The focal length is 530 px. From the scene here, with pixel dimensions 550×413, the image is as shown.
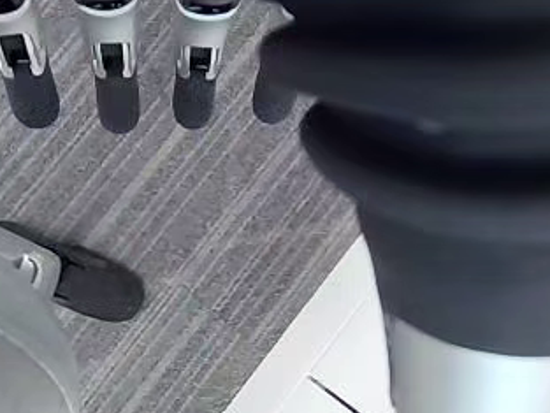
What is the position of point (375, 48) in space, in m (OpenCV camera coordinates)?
(0.012, -0.019, 0.063)

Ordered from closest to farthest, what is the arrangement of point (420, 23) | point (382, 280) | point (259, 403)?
1. point (420, 23)
2. point (382, 280)
3. point (259, 403)

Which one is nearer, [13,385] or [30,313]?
[13,385]

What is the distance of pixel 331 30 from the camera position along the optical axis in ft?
0.221

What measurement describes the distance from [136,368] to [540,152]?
0.590 metres

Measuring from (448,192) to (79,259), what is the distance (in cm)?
52.6

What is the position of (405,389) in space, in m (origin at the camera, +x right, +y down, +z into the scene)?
(0.021, 0.030, 0.093)

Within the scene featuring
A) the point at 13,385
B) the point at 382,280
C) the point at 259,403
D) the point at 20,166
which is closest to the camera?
the point at 382,280

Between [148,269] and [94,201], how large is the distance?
98 millimetres

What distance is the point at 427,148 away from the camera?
0.067 metres

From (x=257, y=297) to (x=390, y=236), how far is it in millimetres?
575

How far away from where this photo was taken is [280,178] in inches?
24.53

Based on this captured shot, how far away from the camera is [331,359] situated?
0.570m

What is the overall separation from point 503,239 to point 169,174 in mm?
523

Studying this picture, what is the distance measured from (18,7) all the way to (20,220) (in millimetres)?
437

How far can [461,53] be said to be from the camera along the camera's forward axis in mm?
58

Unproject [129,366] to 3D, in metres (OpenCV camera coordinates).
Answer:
(-0.164, 0.179, 0.590)

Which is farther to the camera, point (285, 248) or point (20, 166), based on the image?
point (285, 248)

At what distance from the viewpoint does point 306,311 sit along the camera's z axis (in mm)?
661

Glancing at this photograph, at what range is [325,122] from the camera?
78mm

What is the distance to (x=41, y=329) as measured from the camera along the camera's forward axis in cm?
19.1

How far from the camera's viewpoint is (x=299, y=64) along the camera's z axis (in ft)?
0.237

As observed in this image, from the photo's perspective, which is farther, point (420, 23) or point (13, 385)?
point (13, 385)
